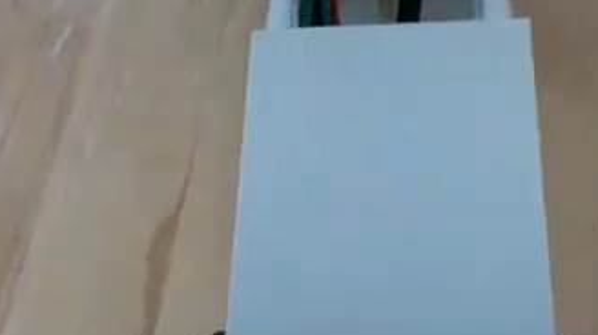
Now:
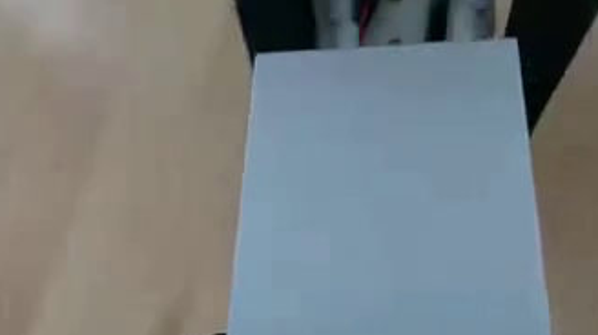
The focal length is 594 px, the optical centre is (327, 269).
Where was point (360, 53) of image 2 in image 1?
moved
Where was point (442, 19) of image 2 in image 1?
moved
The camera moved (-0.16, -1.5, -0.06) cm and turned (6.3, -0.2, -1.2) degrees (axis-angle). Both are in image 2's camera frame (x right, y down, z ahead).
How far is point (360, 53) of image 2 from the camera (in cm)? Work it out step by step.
Match in image 1: it moved, so can't triangulate
Depth ≈ 10.3 cm
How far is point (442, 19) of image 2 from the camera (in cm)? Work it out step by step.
Match in image 1: it moved, so can't triangulate
Depth ≈ 11.8 cm
